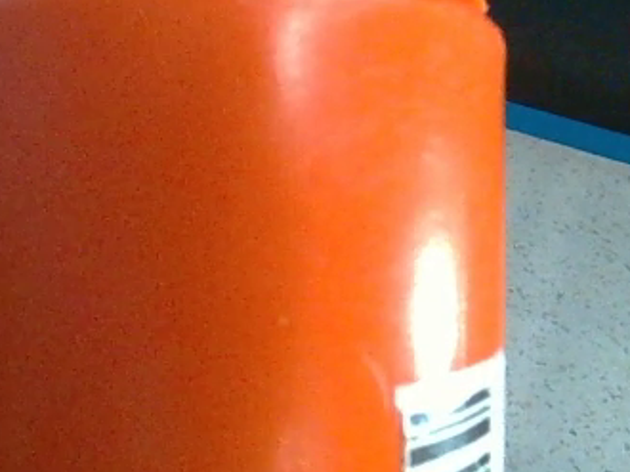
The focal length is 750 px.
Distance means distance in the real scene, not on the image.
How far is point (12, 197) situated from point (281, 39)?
21mm

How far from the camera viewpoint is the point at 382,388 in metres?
0.052

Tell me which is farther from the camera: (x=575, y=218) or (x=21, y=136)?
(x=575, y=218)

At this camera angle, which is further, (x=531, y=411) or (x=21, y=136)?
(x=531, y=411)

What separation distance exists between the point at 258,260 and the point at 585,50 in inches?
24.10

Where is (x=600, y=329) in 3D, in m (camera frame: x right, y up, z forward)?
(0.152, -0.051, 0.427)

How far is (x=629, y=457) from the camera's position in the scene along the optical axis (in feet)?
1.179

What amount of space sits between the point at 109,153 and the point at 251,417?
1.9 cm

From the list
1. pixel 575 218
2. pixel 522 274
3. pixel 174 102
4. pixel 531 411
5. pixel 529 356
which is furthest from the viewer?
pixel 575 218

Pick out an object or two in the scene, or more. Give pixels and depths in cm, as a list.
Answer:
- bottle (201,274): 4.8 cm

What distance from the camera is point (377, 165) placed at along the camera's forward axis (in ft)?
0.168

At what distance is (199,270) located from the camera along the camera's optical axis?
0.048 m

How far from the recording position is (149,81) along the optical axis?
0.047 meters

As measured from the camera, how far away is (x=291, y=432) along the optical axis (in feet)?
0.161

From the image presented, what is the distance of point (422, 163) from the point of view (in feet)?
0.176

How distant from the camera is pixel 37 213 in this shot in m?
0.048

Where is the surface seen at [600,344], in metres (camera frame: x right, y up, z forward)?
(0.149, -0.058, 0.417)
